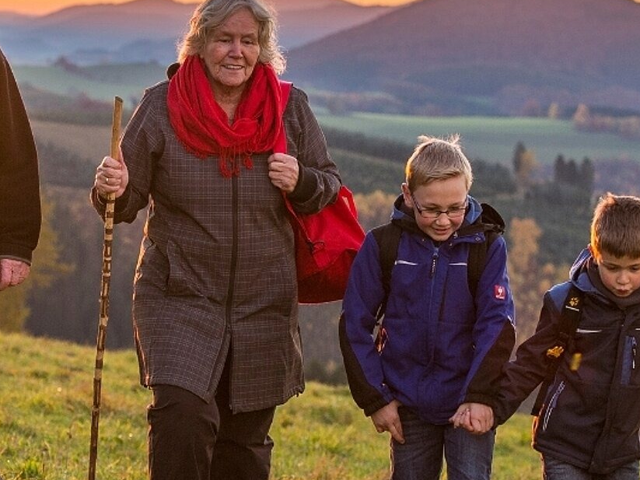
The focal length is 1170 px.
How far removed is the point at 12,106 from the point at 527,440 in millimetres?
10701

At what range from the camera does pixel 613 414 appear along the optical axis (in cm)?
522

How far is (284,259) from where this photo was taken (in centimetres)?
557

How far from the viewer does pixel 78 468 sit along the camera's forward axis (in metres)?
8.62

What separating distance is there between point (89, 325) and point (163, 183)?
231 ft

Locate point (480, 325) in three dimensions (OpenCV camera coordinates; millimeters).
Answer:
(725, 387, 5304)

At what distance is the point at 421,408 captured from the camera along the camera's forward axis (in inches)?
211

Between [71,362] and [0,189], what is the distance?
36.1 ft

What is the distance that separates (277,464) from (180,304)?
5.44 meters

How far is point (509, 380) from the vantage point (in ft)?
17.1

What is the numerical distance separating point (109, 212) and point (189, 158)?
17.5 inches

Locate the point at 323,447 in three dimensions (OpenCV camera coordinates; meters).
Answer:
(0.04, 2.13, 12.00)

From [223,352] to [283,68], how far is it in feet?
4.64

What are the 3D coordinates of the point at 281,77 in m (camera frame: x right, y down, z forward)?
(-0.20, -0.83, 6.03)

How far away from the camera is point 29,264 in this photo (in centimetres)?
587

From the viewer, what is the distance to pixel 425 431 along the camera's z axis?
5.45 metres

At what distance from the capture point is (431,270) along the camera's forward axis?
17.5 feet

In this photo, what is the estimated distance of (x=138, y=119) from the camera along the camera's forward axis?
548 centimetres
